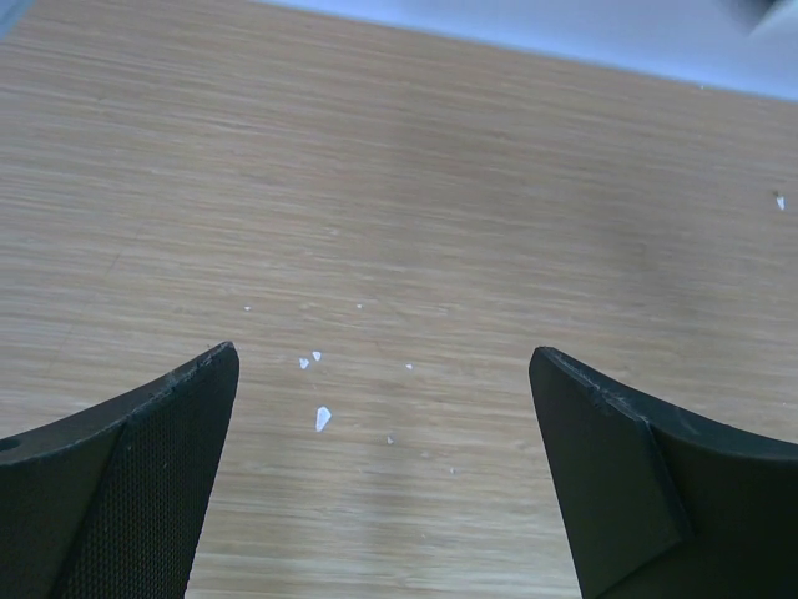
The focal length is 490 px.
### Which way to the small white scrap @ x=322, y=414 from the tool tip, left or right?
left

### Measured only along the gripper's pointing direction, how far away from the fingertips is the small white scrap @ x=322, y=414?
about 6.8 cm

